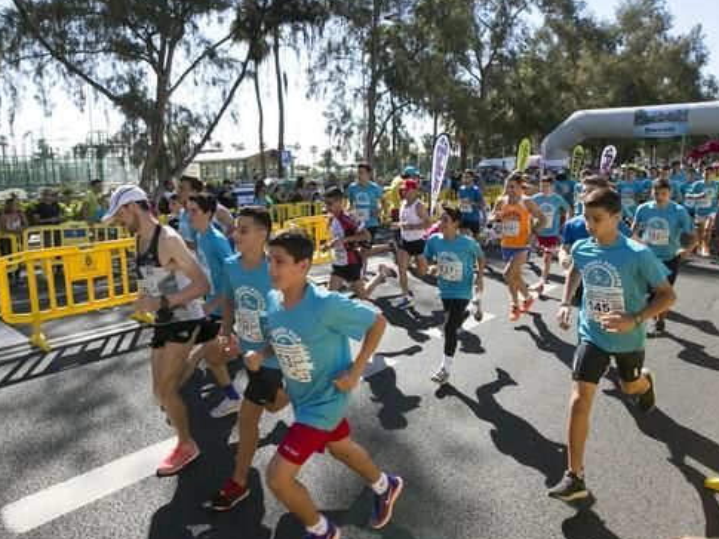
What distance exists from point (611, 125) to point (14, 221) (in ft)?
79.4

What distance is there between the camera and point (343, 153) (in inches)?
1280

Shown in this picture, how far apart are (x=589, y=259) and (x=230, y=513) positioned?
2777 mm

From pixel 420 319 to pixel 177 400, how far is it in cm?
465

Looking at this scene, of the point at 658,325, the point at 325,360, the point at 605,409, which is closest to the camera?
the point at 325,360

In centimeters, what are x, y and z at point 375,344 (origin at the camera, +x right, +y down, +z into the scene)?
(9, 38, 301)

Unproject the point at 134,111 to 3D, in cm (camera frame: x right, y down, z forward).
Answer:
(-803, -563, 2172)

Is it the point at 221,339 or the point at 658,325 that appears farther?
the point at 658,325

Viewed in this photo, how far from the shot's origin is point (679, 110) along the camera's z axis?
24871mm

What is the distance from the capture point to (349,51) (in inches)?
1146

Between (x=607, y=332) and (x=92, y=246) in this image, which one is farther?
(x=92, y=246)

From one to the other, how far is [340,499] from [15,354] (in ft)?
15.8

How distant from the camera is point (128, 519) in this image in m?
3.53

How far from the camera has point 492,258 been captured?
13.1 metres

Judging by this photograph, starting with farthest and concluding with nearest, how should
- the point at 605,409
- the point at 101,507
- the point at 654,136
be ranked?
the point at 654,136 > the point at 605,409 > the point at 101,507

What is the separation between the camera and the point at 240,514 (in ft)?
11.6

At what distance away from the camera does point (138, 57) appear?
20814 mm

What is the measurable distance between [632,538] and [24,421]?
4.62 m

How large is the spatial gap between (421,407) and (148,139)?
809 inches

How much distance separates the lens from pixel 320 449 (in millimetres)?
3051

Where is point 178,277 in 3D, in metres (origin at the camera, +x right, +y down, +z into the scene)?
(-1.21, 0.06, 4.04)

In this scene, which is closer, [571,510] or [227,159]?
[571,510]

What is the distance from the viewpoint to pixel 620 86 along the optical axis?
1674 inches
